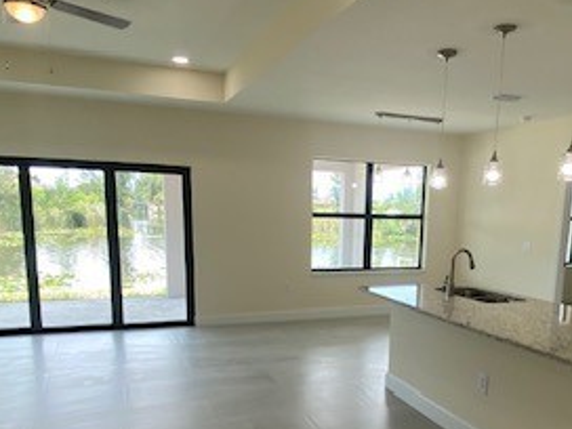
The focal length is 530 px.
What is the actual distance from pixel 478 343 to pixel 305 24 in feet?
7.89

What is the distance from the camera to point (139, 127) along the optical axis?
676cm

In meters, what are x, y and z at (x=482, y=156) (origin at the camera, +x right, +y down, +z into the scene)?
(2.85, -0.78, 7.58)

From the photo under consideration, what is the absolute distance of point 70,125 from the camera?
6.55 m

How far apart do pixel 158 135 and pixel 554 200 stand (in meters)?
4.72

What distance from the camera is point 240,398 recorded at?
420 cm

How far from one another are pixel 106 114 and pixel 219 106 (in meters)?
1.28

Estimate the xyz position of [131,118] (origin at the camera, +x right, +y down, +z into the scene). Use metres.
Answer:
(-1.71, -1.01, 6.73)

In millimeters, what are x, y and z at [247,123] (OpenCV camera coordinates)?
(-420, -1066, 7146)

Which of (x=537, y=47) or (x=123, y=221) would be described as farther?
(x=123, y=221)

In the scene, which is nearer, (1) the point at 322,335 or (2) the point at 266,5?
(2) the point at 266,5

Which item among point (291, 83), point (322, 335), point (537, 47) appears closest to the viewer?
point (537, 47)

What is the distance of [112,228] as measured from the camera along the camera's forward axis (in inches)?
267

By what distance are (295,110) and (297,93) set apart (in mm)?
1017

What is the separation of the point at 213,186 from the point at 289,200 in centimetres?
101

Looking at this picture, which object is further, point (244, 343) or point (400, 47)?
point (244, 343)

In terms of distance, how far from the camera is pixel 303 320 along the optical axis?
7267mm

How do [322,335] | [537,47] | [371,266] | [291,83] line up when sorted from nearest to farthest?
[537,47]
[291,83]
[322,335]
[371,266]

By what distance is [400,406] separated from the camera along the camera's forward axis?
398cm

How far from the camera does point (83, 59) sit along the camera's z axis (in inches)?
233

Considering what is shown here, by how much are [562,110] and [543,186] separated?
38.3 inches

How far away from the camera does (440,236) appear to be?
7.96 meters

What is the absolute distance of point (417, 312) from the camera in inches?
146
